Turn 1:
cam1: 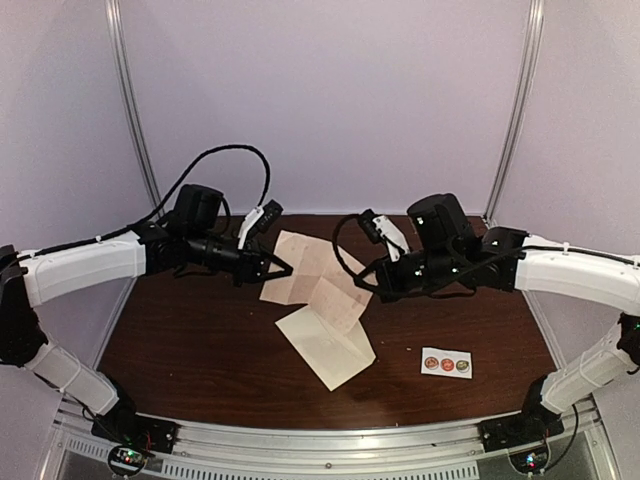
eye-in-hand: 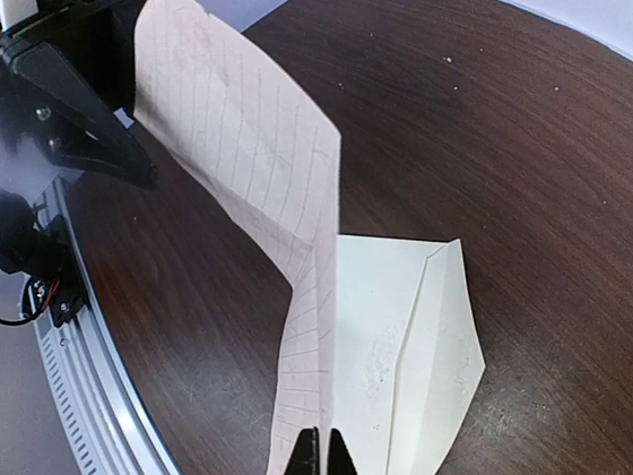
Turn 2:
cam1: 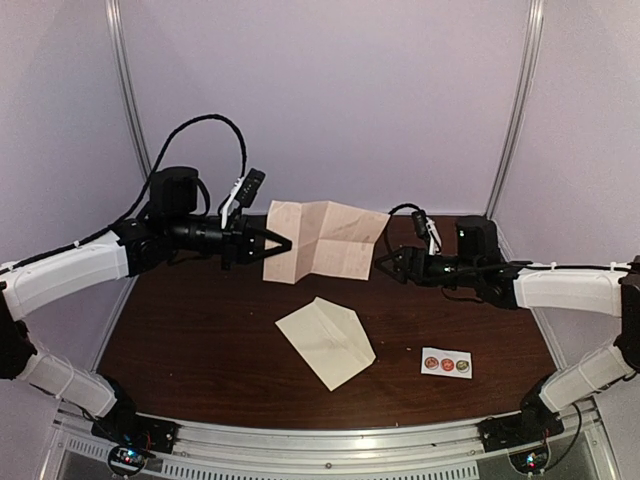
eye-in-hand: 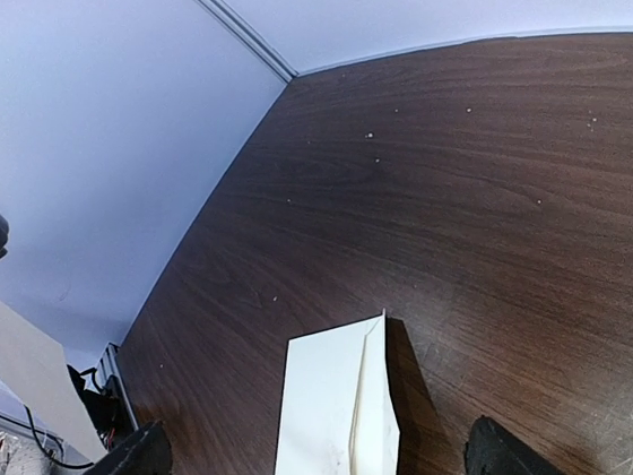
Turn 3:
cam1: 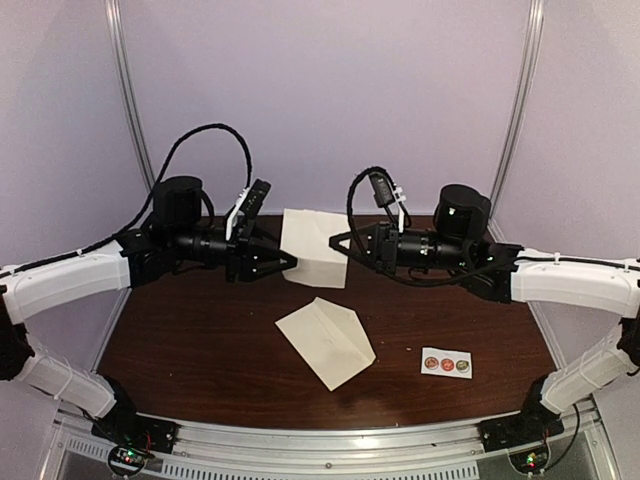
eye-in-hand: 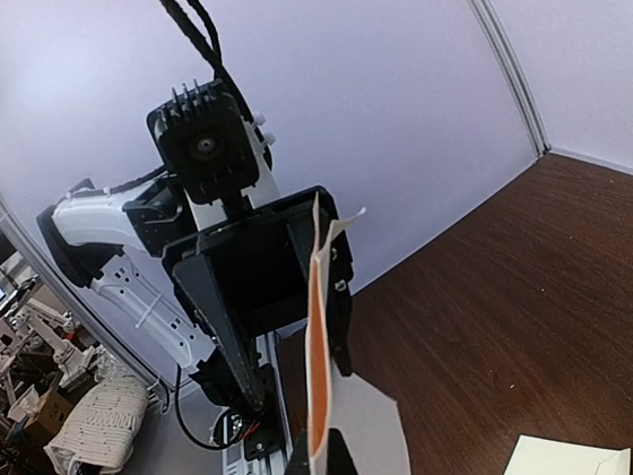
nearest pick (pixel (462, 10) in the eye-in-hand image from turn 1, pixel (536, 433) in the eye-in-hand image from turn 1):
pixel (536, 433) in the eye-in-hand image from turn 1
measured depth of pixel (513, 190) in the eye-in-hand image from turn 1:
12.8 in
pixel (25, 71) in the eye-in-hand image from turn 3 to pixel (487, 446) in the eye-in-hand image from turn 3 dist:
35.6 in
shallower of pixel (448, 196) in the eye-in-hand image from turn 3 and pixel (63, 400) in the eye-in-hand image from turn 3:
pixel (448, 196) in the eye-in-hand image from turn 3
